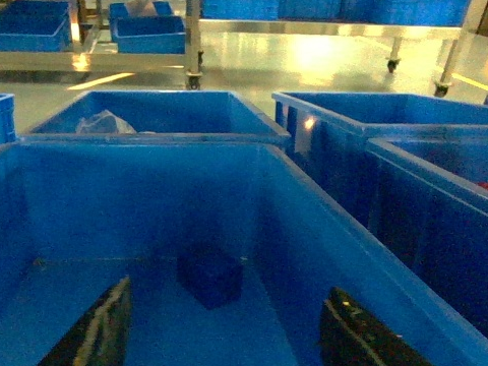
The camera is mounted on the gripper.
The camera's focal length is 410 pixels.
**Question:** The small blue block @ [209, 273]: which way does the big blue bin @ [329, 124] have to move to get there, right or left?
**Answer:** Left.

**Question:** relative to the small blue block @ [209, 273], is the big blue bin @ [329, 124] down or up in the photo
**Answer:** Up.

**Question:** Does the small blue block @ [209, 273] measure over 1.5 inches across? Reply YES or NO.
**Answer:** YES.

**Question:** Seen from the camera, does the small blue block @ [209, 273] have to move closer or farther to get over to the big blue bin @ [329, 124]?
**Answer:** Farther.

